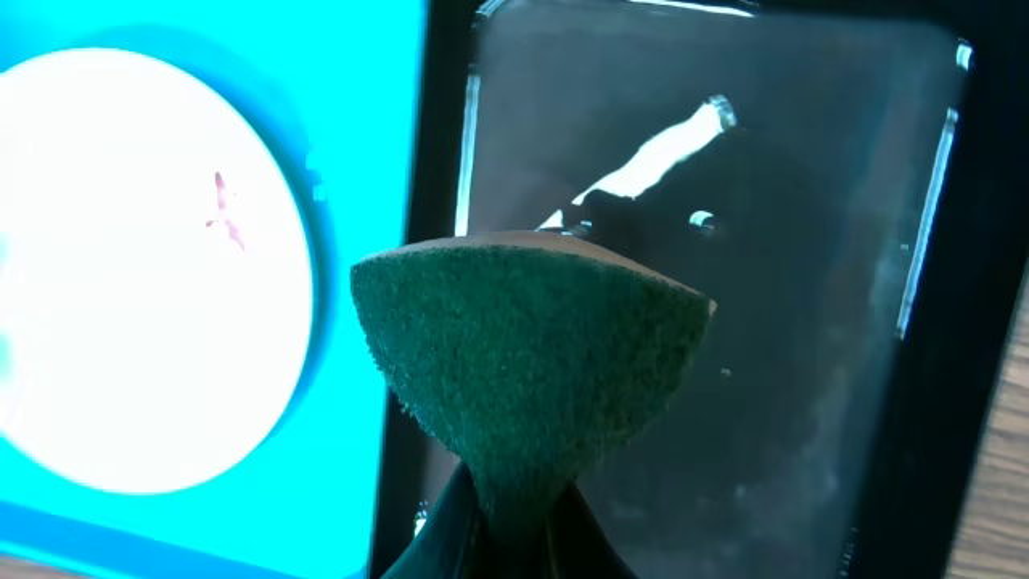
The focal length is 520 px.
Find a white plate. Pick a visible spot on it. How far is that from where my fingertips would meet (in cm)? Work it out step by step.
Where the fingertips would meet: pixel (508, 479), depth: about 9.5 cm
White plate: pixel (155, 304), depth: about 23.8 cm
Forward = object depth - fingertip depth = 23.8 - 9.5 = 14.3 cm
Right of the fingertips: about -16.3 cm
Down from the fingertips: about -2.7 cm
Distance = sqrt(forward^2 + right^2 + down^2) = sqrt(14.3^2 + (-16.3)^2 + (-2.7)^2) = 21.9 cm
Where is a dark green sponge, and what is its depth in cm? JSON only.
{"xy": [534, 336], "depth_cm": 6.8}
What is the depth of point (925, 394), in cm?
17.8
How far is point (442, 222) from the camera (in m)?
0.203
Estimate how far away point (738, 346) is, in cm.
20.1
